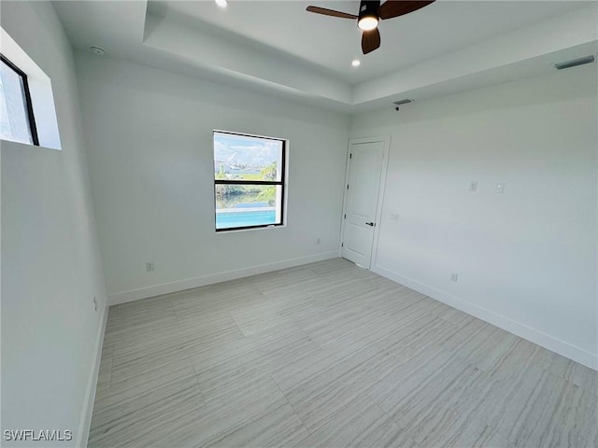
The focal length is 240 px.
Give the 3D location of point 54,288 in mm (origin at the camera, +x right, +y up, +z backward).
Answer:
(-1232, -327, -1212)

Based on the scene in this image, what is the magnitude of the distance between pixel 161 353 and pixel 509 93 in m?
4.22

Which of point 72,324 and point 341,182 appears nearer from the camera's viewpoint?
point 72,324

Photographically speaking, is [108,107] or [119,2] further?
[108,107]

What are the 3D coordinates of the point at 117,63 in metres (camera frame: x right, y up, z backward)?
(-1.81, 1.60, -2.39)

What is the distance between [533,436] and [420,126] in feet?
10.6

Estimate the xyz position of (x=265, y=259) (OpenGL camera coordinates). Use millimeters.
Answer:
(-530, -575, -3844)

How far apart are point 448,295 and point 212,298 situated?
3.03 m

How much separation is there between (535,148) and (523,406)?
2.28m

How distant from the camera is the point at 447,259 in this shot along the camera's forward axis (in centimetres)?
313

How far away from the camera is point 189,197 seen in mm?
3000

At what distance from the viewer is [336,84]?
10.8ft

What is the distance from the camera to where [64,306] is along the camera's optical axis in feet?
4.33

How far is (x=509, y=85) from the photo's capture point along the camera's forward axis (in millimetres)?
2494

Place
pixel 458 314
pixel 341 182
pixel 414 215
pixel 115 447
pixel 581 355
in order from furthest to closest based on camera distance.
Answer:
pixel 341 182 → pixel 414 215 → pixel 458 314 → pixel 581 355 → pixel 115 447

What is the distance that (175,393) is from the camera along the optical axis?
5.70ft

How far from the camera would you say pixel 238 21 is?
2.11 metres

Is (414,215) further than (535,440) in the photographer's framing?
Yes

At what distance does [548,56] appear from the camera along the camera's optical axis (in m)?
1.98

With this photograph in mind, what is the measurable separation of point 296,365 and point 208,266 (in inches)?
74.3

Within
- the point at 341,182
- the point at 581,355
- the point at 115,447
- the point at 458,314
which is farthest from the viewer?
the point at 341,182

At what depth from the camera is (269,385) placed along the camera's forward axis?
72.4 inches

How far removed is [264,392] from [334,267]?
8.69ft
